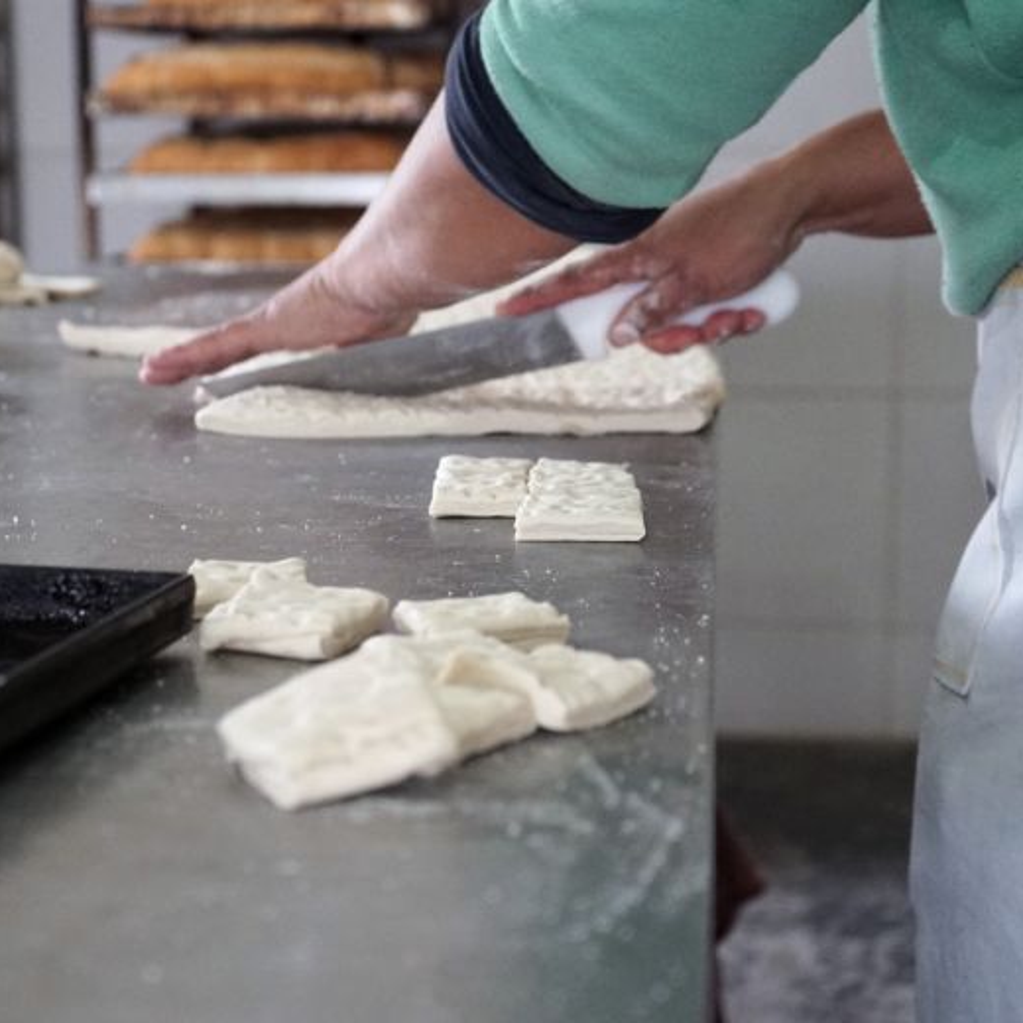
What is the longest dimension of the loaf of bread at (x=270, y=69)? Use feet. 1.3 feet
Measure longest side of the sleeve cuff. Use feet. 0.4 feet
closer to camera: the sleeve cuff or the baking tray at (x=237, y=189)? The sleeve cuff
